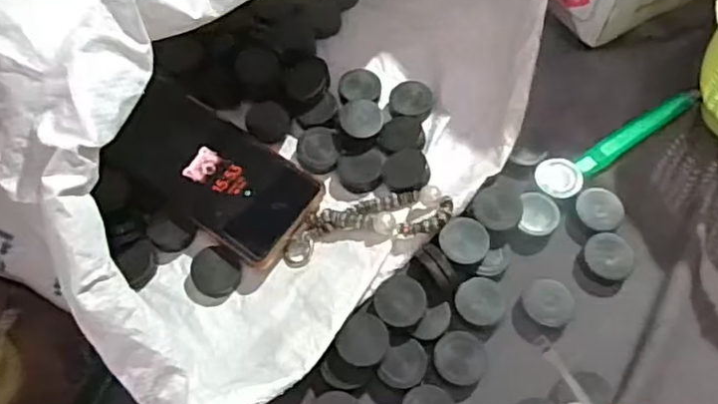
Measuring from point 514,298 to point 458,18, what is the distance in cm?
24.8

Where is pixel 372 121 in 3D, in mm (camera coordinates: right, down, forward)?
(10, -60, 460)

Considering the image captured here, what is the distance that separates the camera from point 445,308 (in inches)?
16.09

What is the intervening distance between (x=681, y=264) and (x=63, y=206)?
383 millimetres

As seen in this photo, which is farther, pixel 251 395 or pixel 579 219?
pixel 579 219

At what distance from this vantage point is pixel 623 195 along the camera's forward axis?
0.458 m

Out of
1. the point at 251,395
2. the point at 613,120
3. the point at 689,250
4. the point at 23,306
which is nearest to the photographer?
the point at 251,395

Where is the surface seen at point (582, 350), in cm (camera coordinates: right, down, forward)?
(14.2, 9.4, 40.3)

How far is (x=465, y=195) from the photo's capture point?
430 millimetres

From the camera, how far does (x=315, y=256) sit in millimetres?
430

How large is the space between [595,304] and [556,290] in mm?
27

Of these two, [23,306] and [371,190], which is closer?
[23,306]

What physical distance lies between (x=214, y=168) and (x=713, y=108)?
1.179 ft

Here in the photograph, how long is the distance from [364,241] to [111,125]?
184mm

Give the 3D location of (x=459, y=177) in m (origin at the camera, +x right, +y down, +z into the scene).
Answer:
(0.072, -0.018, 0.450)

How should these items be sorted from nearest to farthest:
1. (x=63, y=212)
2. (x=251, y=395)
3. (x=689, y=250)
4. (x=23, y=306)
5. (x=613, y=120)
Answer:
(x=63, y=212), (x=251, y=395), (x=23, y=306), (x=689, y=250), (x=613, y=120)

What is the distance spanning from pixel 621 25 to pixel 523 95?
0.110 metres

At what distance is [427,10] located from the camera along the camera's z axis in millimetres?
536

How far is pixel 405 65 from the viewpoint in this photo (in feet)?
1.660

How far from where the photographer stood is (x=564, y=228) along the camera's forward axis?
1.439ft

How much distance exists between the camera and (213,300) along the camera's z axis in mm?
420

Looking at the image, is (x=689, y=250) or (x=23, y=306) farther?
(x=689, y=250)

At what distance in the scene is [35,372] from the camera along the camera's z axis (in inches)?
14.65
